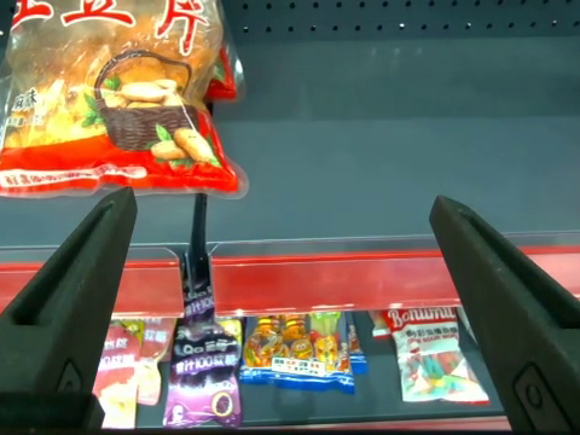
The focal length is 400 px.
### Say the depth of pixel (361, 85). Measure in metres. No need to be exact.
0.38 m

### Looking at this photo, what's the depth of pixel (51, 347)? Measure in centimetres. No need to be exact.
7 cm

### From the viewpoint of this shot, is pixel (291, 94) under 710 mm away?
yes

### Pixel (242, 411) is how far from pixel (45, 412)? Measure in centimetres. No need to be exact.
55 cm

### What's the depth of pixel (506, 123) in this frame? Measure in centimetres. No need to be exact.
35 cm

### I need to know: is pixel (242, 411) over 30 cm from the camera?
yes

